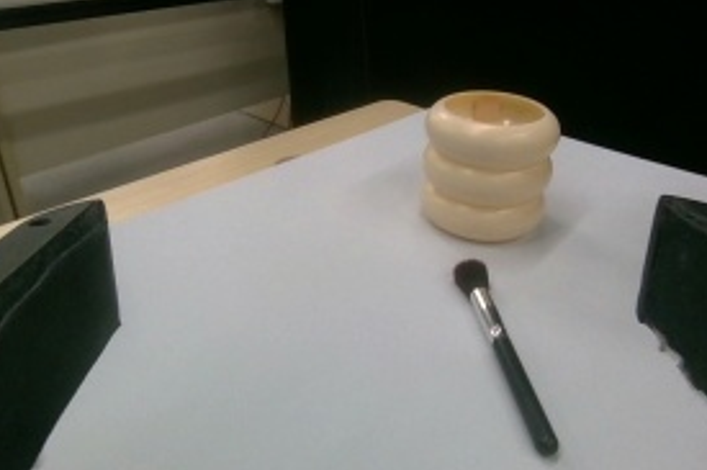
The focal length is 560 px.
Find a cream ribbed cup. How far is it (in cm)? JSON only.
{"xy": [492, 129], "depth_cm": 40.5}
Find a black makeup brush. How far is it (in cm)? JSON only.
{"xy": [471, 273], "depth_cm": 38.6}
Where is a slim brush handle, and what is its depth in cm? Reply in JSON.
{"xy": [543, 435], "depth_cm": 27.3}
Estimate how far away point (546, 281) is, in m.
0.402
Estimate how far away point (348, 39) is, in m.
1.572
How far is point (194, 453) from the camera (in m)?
0.276
